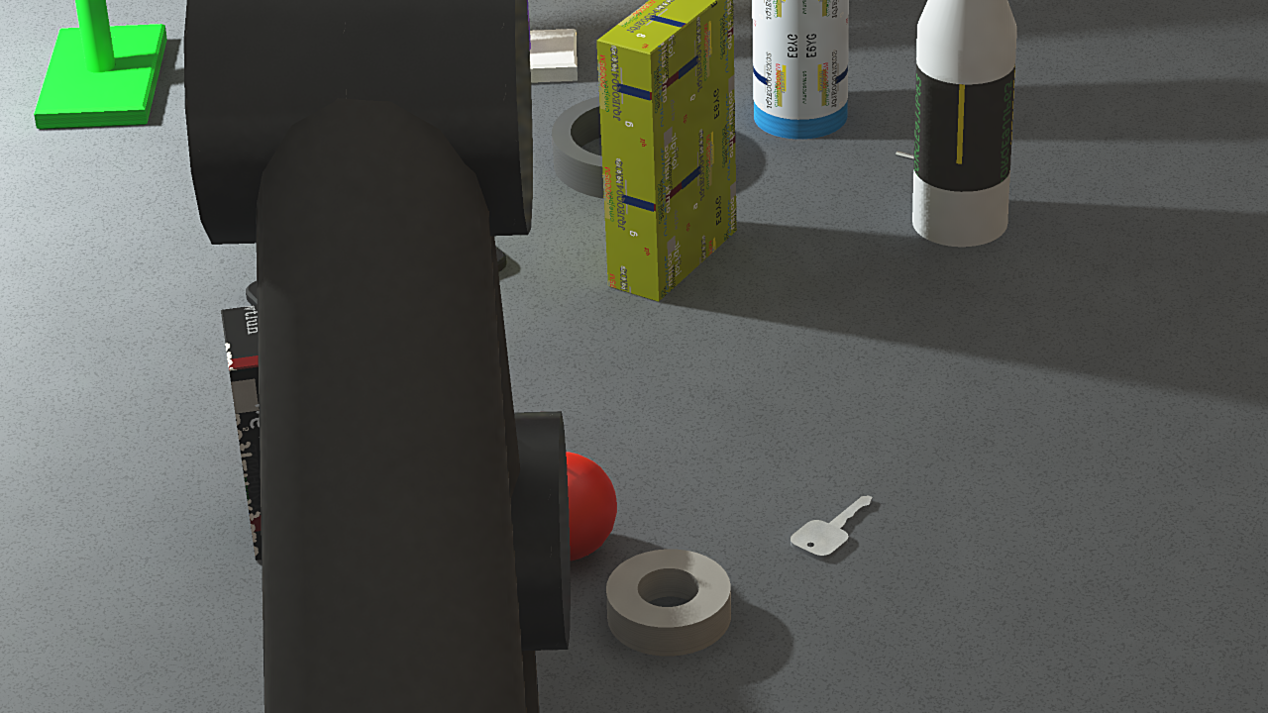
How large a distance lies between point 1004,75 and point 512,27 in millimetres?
811

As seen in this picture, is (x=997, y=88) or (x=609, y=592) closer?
(x=609, y=592)

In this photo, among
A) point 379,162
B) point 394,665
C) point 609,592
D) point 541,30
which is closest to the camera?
point 394,665

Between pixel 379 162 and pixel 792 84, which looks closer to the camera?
pixel 379 162

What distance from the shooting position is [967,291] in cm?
171.0

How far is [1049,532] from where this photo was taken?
1.510 metres

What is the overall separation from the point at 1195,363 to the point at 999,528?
0.655ft

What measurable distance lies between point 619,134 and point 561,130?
0.189 metres

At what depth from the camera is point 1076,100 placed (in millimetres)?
1902

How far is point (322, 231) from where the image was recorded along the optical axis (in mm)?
902

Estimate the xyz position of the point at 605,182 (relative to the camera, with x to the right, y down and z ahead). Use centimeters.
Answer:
(-1.7, -10.4, 168.5)

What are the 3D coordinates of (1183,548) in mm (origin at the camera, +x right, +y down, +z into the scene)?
(293, 102, 1495)

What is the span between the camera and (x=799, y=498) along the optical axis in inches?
60.73

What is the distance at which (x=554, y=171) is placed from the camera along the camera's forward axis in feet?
6.057

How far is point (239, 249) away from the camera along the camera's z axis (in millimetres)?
1779

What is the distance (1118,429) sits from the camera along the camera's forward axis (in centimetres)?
158.6

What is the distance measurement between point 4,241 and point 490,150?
933 mm
